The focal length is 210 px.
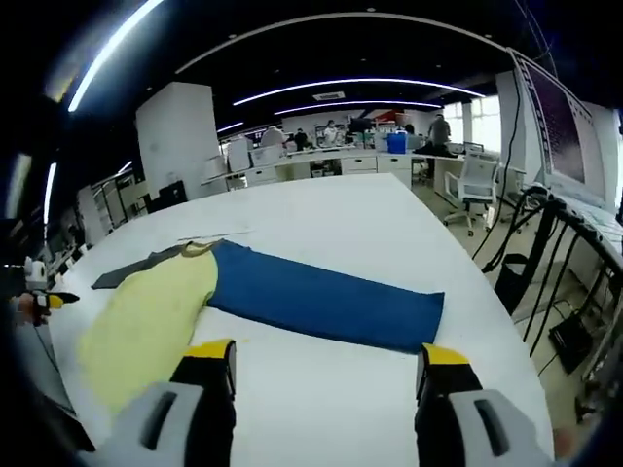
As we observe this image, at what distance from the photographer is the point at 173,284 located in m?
0.309

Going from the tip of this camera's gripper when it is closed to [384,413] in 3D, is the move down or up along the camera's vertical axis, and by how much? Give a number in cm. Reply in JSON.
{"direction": "down", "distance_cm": 7.8}

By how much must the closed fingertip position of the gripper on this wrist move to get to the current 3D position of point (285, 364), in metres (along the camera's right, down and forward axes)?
(-0.048, 0.058, 0.048)

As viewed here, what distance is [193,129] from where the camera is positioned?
2.231m

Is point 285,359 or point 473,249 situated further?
point 473,249

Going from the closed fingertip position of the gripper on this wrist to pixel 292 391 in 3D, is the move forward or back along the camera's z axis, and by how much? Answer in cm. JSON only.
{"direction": "forward", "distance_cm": 2.2}

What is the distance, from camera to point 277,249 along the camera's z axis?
383mm

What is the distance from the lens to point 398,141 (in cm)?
203.9

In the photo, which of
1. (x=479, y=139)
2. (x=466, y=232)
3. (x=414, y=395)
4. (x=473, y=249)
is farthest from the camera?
(x=479, y=139)

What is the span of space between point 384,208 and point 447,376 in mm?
485

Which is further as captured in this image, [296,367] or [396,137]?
[396,137]

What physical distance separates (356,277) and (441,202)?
2911 mm

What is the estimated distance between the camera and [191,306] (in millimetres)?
255

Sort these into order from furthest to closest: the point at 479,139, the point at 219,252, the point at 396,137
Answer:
the point at 479,139 > the point at 396,137 > the point at 219,252

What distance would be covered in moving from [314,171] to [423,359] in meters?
4.944

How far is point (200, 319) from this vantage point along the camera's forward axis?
23.4cm

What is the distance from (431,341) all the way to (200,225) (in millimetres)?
705

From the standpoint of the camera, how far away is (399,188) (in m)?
0.679

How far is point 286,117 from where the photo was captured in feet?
17.649

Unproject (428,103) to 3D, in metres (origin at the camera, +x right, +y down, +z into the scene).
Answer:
(3.312, -4.555, 4.622)

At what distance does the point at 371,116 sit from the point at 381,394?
695.1 cm

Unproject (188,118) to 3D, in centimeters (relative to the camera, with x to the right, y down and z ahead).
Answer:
(-198.4, -191.9, 207.4)

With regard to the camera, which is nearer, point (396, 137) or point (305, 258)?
point (305, 258)

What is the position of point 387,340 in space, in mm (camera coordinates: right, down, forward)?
(65, 92, 184)

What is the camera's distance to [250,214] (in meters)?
0.604

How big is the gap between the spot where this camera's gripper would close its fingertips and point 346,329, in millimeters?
84

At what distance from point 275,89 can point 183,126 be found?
9.113ft
